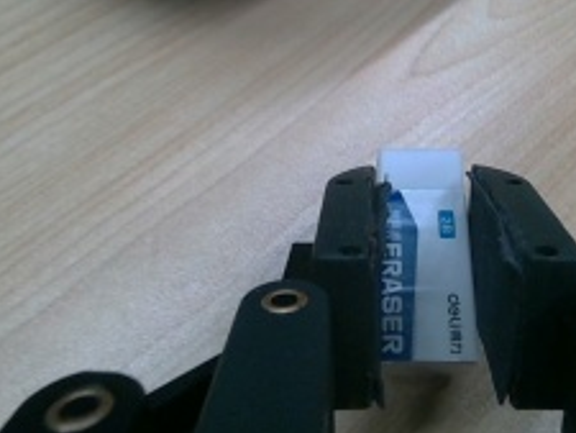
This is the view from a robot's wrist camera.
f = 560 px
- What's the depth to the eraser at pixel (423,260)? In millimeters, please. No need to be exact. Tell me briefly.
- 93 millimetres or so.
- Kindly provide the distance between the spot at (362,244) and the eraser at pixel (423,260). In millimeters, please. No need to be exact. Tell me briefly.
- About 20 millimetres apart.
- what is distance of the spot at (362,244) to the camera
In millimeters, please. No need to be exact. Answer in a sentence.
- The camera is 78 millimetres from the spot at (362,244).
